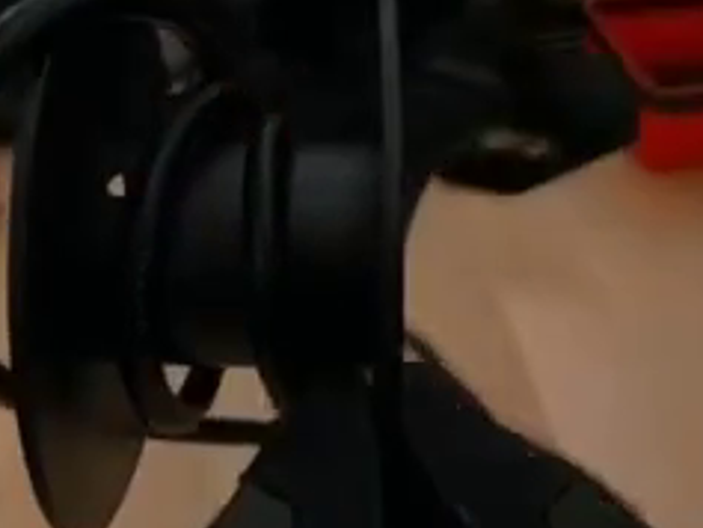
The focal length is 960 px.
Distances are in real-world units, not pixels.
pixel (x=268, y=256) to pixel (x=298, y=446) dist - 38 mm
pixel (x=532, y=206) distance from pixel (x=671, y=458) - 162 mm
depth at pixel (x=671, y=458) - 376 mm
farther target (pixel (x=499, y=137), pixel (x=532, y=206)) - pixel (x=532, y=206)
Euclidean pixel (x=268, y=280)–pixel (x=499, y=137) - 170 mm
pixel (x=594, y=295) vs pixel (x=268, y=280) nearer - pixel (x=268, y=280)
